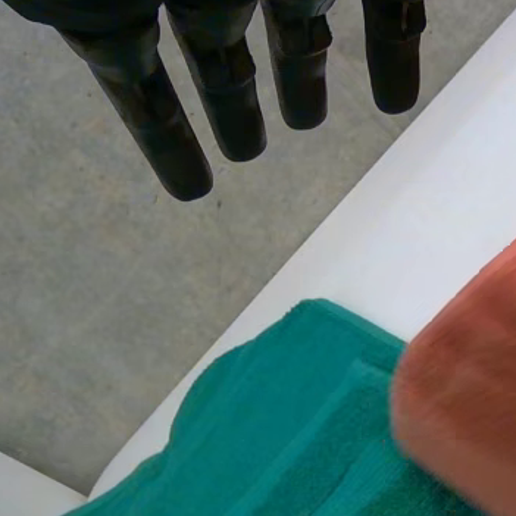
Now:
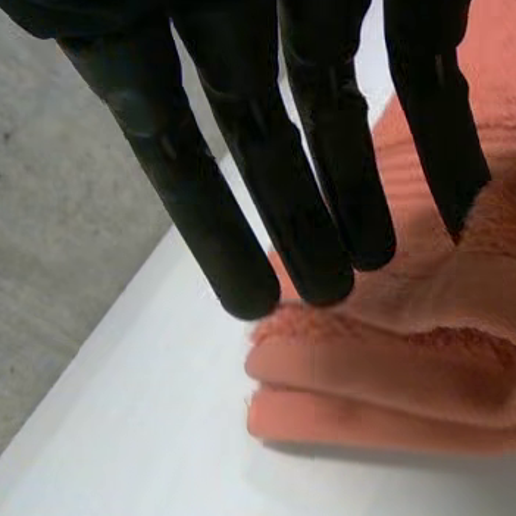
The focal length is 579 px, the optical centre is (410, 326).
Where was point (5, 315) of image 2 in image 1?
[355, 93]
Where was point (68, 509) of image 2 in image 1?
[460, 214]
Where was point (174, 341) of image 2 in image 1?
out of view
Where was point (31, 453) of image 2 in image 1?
[383, 197]
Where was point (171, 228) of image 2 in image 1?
[488, 39]
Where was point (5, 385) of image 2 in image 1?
[346, 152]
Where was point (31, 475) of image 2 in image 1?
[395, 207]
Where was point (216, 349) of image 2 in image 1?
out of view
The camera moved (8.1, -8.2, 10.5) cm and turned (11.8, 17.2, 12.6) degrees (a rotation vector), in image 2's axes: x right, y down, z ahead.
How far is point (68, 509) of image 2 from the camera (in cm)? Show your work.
In image 1: (460, 214)
Lens distortion: small
Corrected for the turn = (460, 214) rotated by (-11.8, -17.2, -12.6) degrees = (273, 344)
Shift in x = 273 - 68 = 205 px
Pixels from centre = 273 - 410 = -137 px
Depth = (focal length * move right - pixels from centre * move ahead) / shift = (579 * 8.1 - (-137) * 10.5) / 205 = (4689.9 - (-1438.5)) / 205 = 6128.4 / 205 = 29.9 cm
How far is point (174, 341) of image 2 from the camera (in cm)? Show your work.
In image 1: out of view, so can't triangulate
Depth by eye ~ 34.8 cm
